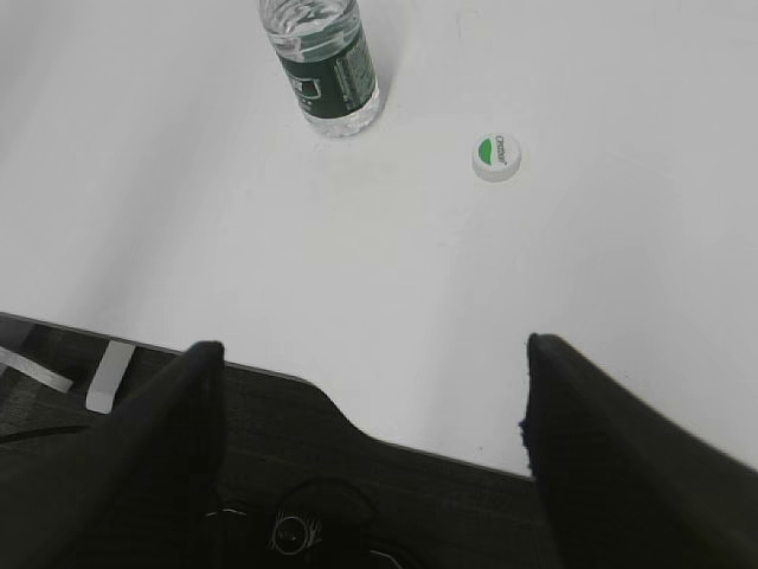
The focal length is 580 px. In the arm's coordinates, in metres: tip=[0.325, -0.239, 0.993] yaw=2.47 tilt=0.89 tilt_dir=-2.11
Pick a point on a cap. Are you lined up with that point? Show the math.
Cap: pixel (496, 155)
Going straight down, the gripper lands at: (463, 526)
Error right in the image ≈ 0.052 m
Error up in the image ≈ 0.198 m
Image right, in the arm's axes = (cos(yaw), sin(yaw)) = (cos(2.47), sin(2.47)) = (-0.783, 0.622)
Image up, in the arm's axes = (-sin(yaw), cos(yaw)) = (-0.622, -0.783)
Move = error right * image right + error up * image up = 0.052 * (-0.783, 0.622) + 0.198 * (-0.622, -0.783) = (-0.164, -0.123) m
Target = tip + move = (0.325, -0.239) + (-0.164, -0.123) = (0.161, -0.362) m
Length of the move = sqrt((-0.164)^2 + (-0.123)^2) = 0.205 m
Lined up (within 0.02 m)? 0.205 >= 0.02, so no
